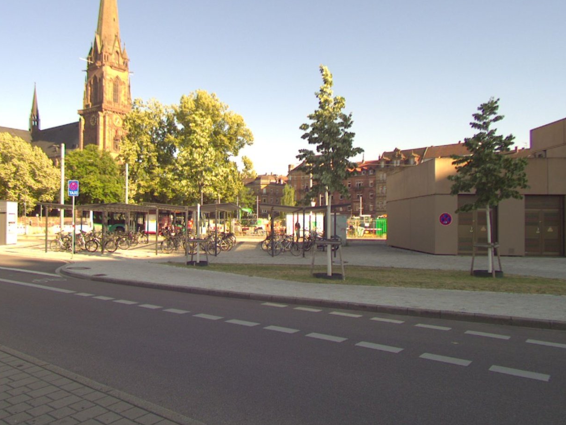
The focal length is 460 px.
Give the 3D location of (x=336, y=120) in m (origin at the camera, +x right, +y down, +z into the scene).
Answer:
(1.51, -2.59, 13.81)

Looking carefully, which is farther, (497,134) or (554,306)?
(497,134)

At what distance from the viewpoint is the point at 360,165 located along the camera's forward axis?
13394mm

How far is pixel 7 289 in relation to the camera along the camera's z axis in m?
9.66

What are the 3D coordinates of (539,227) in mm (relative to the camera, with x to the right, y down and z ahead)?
(11948, 662, 23847)

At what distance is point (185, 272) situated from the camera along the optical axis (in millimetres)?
14222

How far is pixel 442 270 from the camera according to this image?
18669 mm

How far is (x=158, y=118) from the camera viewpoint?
7093 cm

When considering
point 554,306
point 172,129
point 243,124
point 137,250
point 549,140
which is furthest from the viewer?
point 172,129

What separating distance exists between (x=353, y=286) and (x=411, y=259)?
10974 mm

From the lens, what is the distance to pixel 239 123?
6512cm

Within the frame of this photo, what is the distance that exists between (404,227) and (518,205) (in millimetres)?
6346

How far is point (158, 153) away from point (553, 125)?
167ft

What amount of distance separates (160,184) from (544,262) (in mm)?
53065

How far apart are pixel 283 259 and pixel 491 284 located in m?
10.1

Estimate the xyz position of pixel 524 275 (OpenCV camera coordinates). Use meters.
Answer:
(8.01, 2.04, 16.94)

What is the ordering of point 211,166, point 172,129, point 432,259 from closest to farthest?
1. point 211,166
2. point 432,259
3. point 172,129

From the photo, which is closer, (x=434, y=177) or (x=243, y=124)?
(x=434, y=177)

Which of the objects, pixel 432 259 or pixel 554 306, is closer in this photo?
pixel 554 306

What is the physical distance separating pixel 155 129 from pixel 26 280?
209ft

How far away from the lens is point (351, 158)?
13817 millimetres

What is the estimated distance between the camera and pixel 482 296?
1023 cm

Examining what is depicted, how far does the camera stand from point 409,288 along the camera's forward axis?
453 inches
